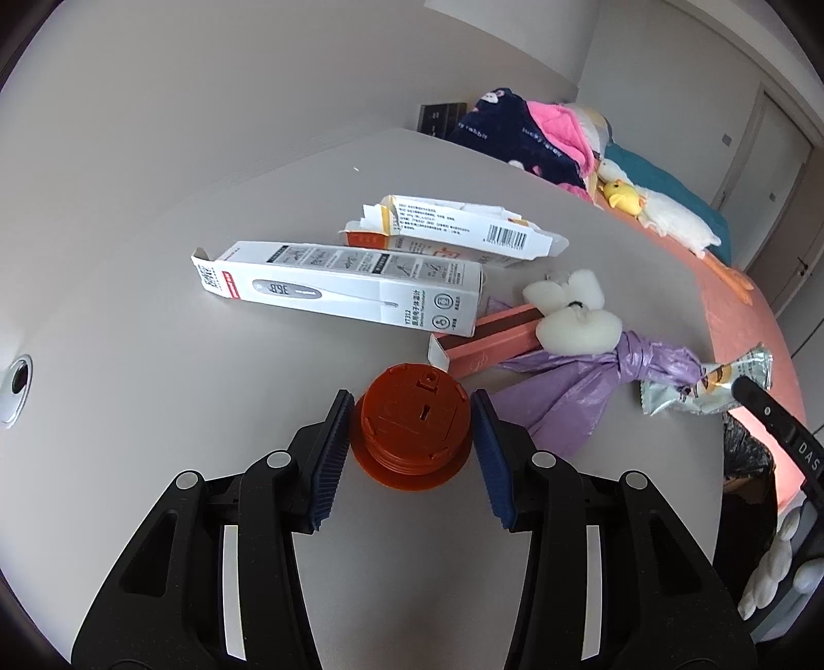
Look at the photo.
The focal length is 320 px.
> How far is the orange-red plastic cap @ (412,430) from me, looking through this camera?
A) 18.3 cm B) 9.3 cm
B) 9.3 cm
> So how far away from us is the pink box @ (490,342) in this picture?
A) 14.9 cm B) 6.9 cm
A) 14.9 cm
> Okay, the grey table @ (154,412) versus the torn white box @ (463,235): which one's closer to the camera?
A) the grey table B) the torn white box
A) the grey table
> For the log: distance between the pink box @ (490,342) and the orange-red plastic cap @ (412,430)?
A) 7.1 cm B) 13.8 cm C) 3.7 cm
A) 7.1 cm
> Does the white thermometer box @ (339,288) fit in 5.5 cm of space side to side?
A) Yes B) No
A) Yes
